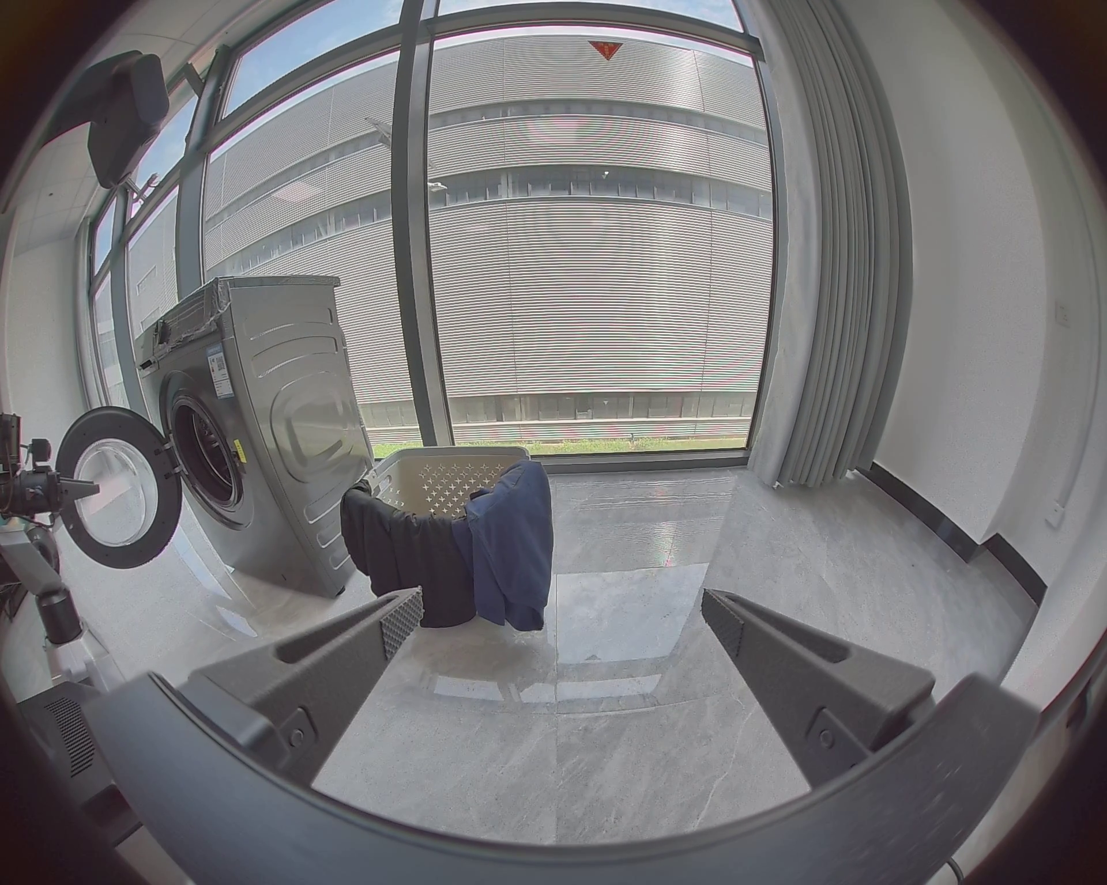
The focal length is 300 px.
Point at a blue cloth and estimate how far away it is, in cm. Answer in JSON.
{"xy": [505, 533], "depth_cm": 50.8}
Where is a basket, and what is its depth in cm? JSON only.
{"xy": [417, 480], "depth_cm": 77.9}
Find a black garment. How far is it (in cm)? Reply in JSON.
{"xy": [398, 548], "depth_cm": 53.4}
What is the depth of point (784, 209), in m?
0.832
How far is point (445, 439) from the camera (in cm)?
124.8
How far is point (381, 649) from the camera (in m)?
0.070
